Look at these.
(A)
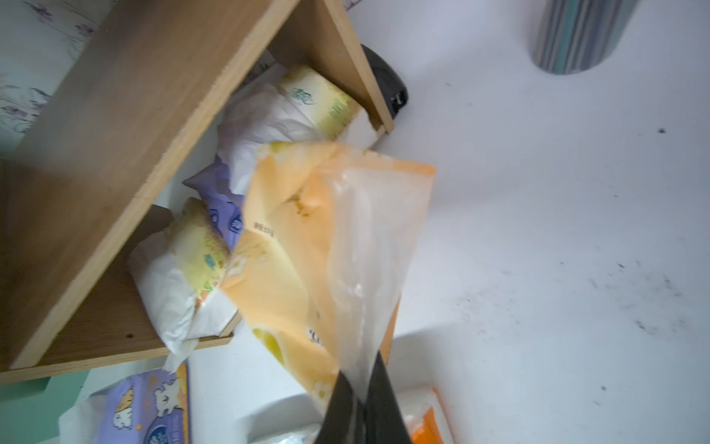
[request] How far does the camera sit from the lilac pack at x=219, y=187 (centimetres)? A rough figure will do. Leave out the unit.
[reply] 29
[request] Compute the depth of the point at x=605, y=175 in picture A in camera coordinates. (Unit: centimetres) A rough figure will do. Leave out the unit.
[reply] 20
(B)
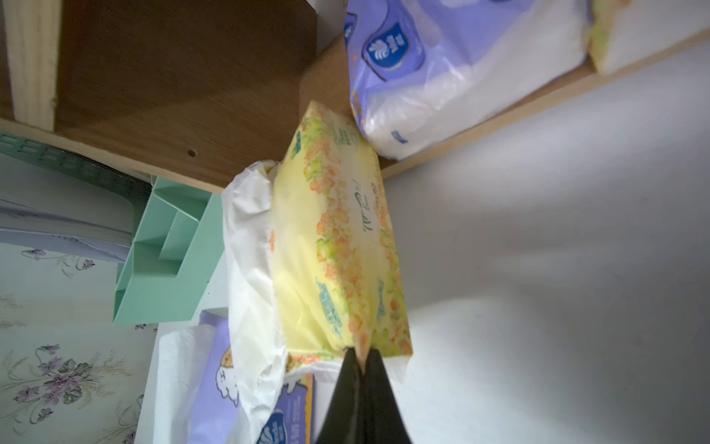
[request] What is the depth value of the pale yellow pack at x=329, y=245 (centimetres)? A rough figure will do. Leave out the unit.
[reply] 10
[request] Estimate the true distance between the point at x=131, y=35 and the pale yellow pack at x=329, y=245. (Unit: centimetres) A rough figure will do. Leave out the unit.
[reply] 18
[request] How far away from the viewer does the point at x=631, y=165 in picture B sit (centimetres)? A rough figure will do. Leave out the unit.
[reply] 10
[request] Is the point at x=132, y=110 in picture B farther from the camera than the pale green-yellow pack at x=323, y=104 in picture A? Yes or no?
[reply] No.
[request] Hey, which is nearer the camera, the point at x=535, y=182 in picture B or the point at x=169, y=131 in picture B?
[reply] point at x=535, y=182 in picture B
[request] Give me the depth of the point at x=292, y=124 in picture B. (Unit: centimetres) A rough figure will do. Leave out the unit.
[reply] 23
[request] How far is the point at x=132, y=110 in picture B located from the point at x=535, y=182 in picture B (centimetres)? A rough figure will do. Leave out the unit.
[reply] 22
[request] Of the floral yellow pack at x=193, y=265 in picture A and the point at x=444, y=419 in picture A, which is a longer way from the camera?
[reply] floral yellow pack at x=193, y=265 in picture A
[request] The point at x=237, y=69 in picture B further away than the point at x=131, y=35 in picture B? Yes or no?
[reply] Yes.
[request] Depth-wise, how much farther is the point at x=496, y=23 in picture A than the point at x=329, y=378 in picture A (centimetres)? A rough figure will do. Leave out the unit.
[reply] 19
